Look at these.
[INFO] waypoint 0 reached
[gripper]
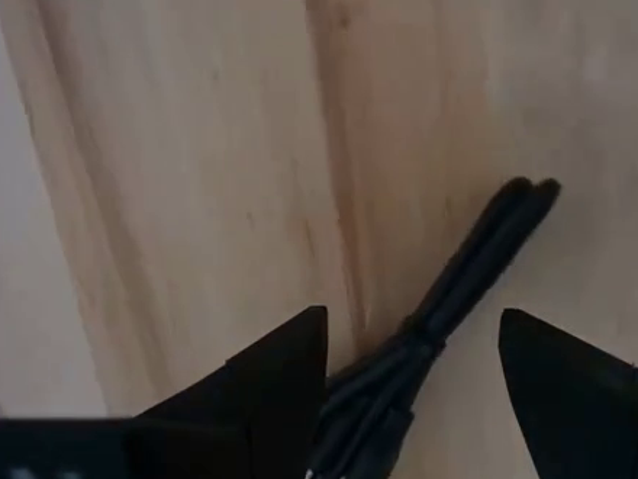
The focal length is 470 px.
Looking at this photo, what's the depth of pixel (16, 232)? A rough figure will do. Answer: It's roughly 0.17 metres from the lens.
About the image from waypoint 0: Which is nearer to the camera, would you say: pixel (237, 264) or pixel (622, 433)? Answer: Pixel (622, 433) is nearer the lens.
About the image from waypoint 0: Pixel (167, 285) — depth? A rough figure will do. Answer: Close to 0.16 metres.
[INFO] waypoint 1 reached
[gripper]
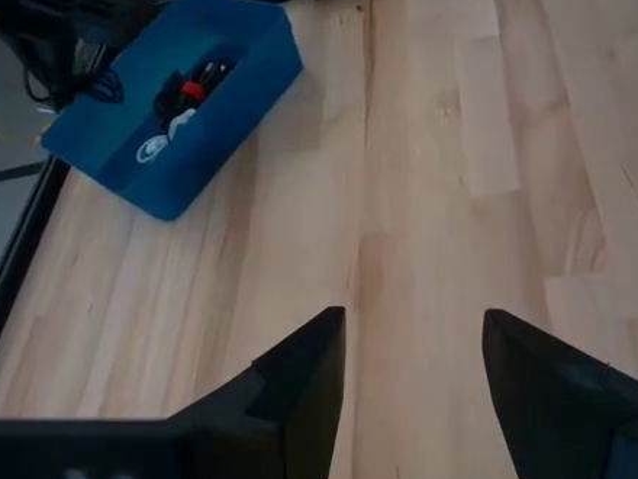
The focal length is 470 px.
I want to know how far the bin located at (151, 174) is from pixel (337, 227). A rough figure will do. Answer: Straight line: 0.18 metres.
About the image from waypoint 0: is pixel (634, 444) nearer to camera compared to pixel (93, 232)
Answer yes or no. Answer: yes
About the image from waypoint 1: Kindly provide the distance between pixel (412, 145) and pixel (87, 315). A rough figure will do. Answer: approx 0.35 metres
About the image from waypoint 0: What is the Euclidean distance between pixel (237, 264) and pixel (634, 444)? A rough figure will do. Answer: That's roughly 0.12 metres.
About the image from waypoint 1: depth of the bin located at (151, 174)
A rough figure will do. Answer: It's about 0.46 metres away.
